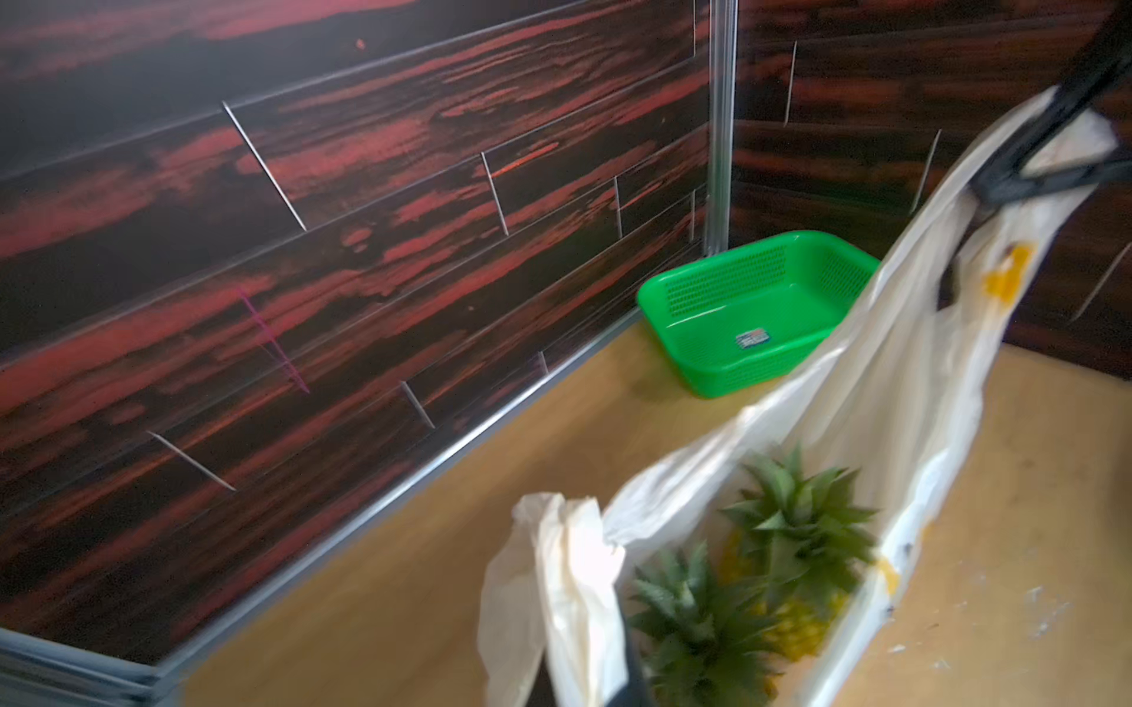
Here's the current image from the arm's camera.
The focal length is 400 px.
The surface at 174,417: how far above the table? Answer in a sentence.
Its height is 26.1 cm.
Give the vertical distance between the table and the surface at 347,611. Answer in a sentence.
It's 0.0 cm up.
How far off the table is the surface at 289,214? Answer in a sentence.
Its height is 38.7 cm.
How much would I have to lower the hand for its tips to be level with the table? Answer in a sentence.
I'd estimate 39.4 cm.
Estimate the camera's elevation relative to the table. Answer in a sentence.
The camera is at 49.3 cm.
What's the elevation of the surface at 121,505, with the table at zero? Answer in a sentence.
It's 20.4 cm up.
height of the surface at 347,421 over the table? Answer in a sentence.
It's 14.0 cm up.
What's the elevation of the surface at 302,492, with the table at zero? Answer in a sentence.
Its height is 8.2 cm.
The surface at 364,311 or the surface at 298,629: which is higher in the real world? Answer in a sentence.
The surface at 364,311 is higher.
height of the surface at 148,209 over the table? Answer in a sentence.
Its height is 43.0 cm.
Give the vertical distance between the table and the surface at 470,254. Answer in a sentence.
Its height is 26.0 cm.
